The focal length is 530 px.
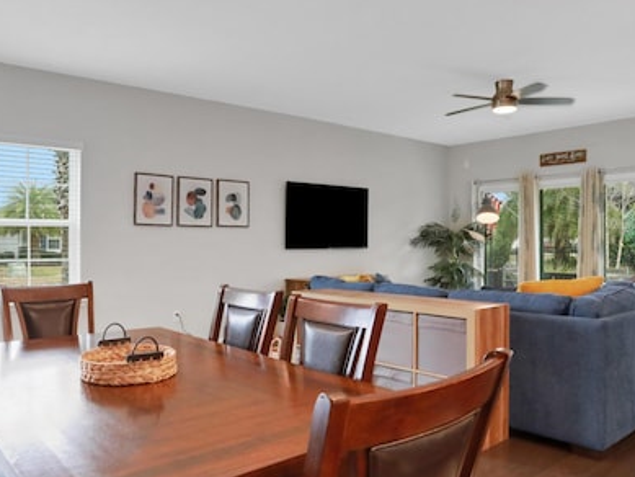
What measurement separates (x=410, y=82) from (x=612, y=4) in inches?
74.9

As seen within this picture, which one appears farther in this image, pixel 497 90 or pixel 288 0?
pixel 497 90

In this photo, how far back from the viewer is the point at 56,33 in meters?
3.72

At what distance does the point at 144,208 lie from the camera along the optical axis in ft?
16.8

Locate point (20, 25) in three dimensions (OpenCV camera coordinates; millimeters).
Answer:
(-2063, -1477, 3560)

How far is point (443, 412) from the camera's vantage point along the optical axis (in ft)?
2.68

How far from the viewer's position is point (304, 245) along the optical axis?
6.56m

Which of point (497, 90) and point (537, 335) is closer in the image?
point (537, 335)

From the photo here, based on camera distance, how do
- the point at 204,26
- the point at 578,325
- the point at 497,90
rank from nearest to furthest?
the point at 578,325 < the point at 204,26 < the point at 497,90

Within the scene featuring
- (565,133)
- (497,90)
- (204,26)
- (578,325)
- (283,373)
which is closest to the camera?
(283,373)

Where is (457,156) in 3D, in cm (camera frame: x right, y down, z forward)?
(218, -129, 859)

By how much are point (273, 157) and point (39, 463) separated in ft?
18.1

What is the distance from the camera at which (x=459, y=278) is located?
7.99m

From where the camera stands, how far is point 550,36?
159 inches

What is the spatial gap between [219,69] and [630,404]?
3880 mm

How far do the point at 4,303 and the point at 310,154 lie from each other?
472 cm

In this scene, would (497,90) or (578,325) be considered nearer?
(578,325)

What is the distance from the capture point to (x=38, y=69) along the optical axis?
4.47 m

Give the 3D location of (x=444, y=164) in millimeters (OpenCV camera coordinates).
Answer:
(1998, -1178, 8666)

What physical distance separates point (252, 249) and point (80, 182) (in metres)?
2.04

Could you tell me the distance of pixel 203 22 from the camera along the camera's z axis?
11.9 ft

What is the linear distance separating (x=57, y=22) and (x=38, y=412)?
10.6 ft

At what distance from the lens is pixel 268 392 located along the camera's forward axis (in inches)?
54.1
